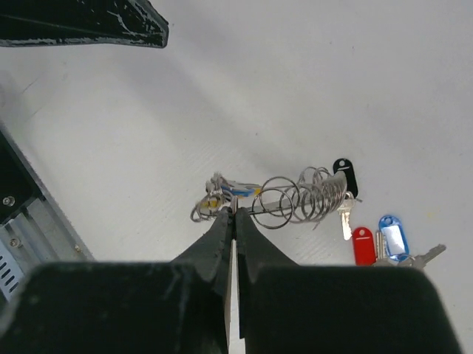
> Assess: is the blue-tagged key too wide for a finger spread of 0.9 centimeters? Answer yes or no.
Yes
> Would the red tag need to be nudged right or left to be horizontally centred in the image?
Left
